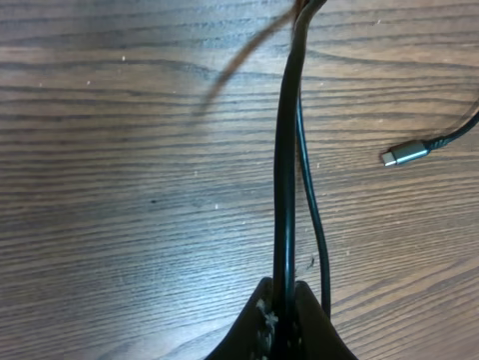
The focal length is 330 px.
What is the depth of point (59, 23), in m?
0.138
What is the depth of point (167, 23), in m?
0.150
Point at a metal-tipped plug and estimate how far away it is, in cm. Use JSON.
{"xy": [408, 151], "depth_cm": 21.1}
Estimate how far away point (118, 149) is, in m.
0.160
